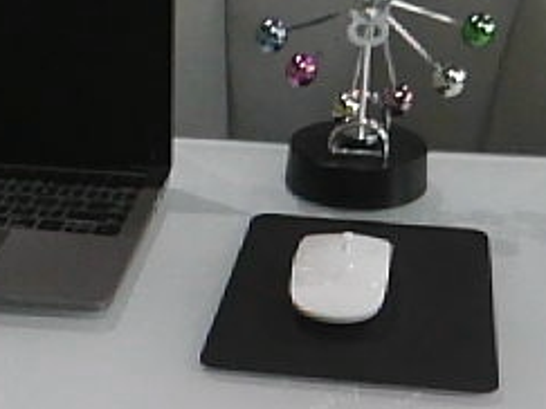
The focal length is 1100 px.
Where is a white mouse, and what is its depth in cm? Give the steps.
Pixel: (338, 268)
Opposite edges: (293, 271), (387, 283)
Apparent span = sqrt((387 - 293)^2 + (283 - 271)^2) = 95 px
Physical span: about 5.6 cm
Distance from the camera = focal length * physical span / apparent span = 1100 * 5.6 / 95 = 64.8 cm
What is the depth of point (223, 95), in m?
1.061
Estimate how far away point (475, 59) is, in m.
1.001
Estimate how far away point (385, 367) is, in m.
0.609
